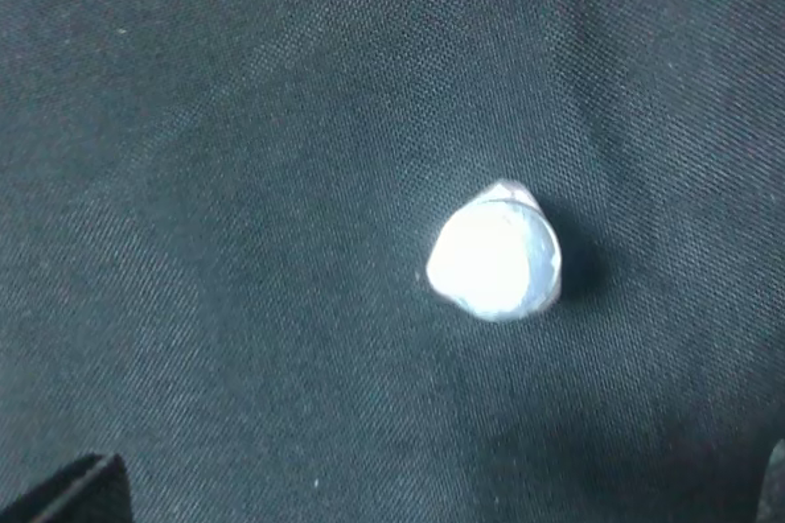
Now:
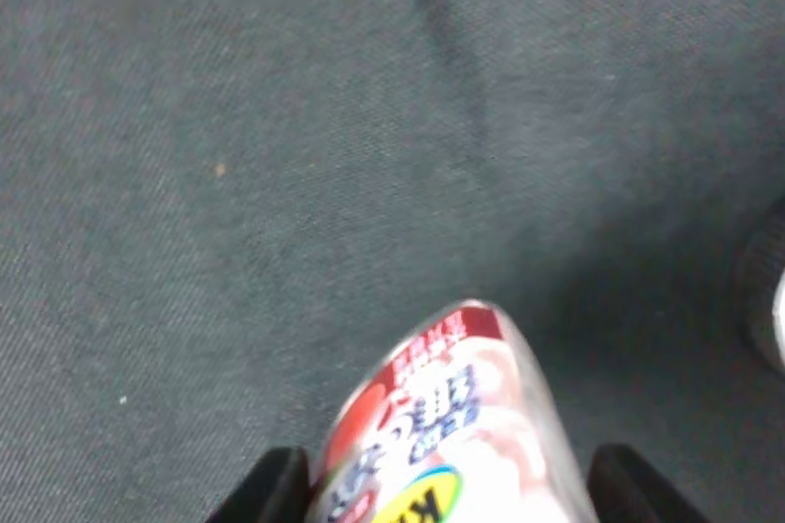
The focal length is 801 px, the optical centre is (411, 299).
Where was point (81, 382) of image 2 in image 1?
[281, 464]
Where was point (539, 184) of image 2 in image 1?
[710, 294]
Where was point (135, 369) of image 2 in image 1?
[329, 454]
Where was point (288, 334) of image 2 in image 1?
[468, 428]
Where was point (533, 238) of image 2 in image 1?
[705, 345]
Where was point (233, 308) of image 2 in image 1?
[419, 401]
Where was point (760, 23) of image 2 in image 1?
out of view
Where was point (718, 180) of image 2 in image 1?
out of view
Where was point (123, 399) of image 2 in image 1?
[316, 482]
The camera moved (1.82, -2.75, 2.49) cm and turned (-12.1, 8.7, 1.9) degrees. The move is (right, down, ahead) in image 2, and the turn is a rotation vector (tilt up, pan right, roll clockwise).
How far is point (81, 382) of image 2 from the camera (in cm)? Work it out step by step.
In image 1: (281, 464)
Lens distortion: small
With the camera's turn undone = (281, 464) rotated by (12.1, -8.7, -1.9) degrees = (159, 301)
Disparity in y = 301 - 382 = -81 px
Pixels from centre = 301 - 299 = 2 px
Depth = (focal length * move down - pixels from centre * move ahead) / disparity = (801 * (-2.75) - 2 * 2.49) / (-81) = (-2202.75 - 4.98) / (-81) = -2207.73 / (-81) = 27.3 cm
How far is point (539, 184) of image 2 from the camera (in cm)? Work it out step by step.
In image 1: (710, 294)
Lens distortion: small
With the camera's turn undone = (710, 294) rotated by (12.1, -8.7, -1.9) degrees = (580, 118)
Disparity in y = 118 - 184 = -66 px
Pixels from centre = 118 - 299 = -181 px
Depth = (focal length * move down - pixels from centre * move ahead) / disparity = (801 * (-2.75) - (-181) * 2.49) / (-66) = (-2202.75 - (-450.69)) / (-66) = -1752.06 / (-66) = 26.5 cm
